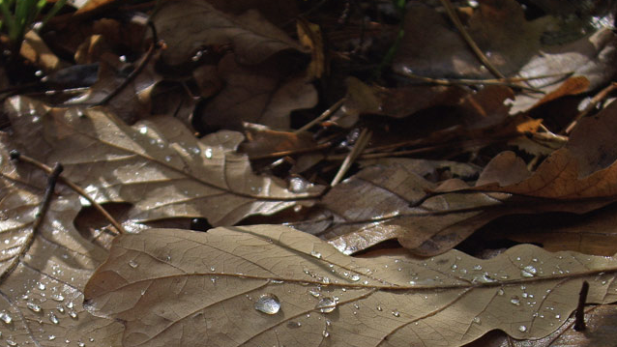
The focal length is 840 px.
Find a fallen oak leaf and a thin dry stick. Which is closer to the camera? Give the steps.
Fallen oak leaf: pixel (332, 307), depth ≈ 15.6 cm
Thin dry stick: pixel (72, 187), depth ≈ 19.7 cm
Depths: 15.6 < 19.7
Closer to the camera: fallen oak leaf
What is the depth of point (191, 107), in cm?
22.8
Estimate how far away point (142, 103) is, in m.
0.23
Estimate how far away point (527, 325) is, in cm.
15.5
